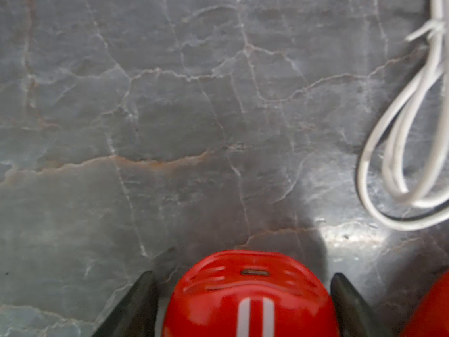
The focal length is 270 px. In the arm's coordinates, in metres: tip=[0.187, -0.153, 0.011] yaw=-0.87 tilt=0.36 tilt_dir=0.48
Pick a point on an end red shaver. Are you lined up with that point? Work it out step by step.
End red shaver: at (250, 323)
Going straight down, the gripper lands at: (246, 288)
Gap right in the image ≈ -0.001 m
Gap up in the image ≈ 0.008 m, after correcting for the viewing angle (in raw pixels, the point is below the landing spot)
Image right, in the arm's axes = (cos(yaw), sin(yaw)) = (cos(-0.87), sin(-0.87)) = (0.645, -0.764)
Image up, in the arm's axes = (-sin(yaw), cos(yaw)) = (0.764, 0.645)
Move = gap right × image right + gap up × image up = -0.001 × (0.645, -0.764) + 0.008 × (0.764, 0.645) = (0.005, 0.006) m
New position = tip + move = (0.187, -0.153) + (0.005, 0.006) = (0.192, -0.147) m
Distance to move = √(0.005² + 0.006²) = 0.008 m
Lined up (within 0.02 m)? 0.008 < 0.02, so yes
